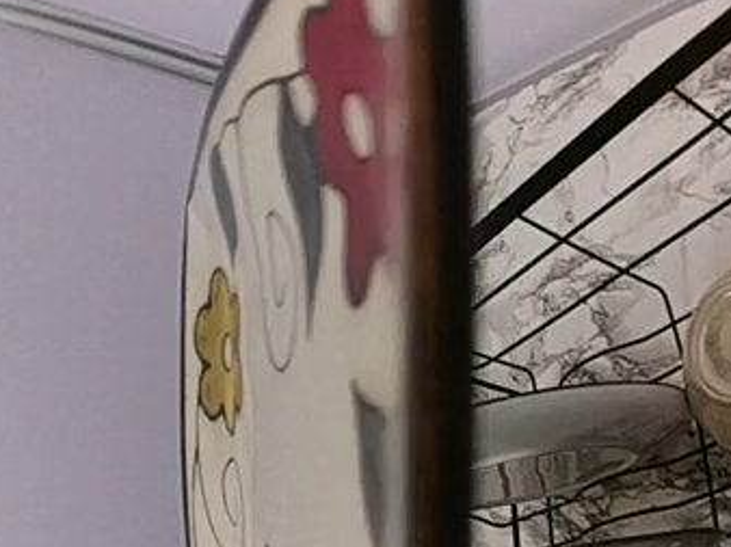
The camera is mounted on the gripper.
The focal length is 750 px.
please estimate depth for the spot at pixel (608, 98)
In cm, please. 57.6
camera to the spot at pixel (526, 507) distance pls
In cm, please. 53.1
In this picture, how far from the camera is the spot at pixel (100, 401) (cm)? 68.8
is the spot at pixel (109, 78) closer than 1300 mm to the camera yes
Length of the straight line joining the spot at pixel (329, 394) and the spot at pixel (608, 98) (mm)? 538
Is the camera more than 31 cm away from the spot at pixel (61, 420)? yes
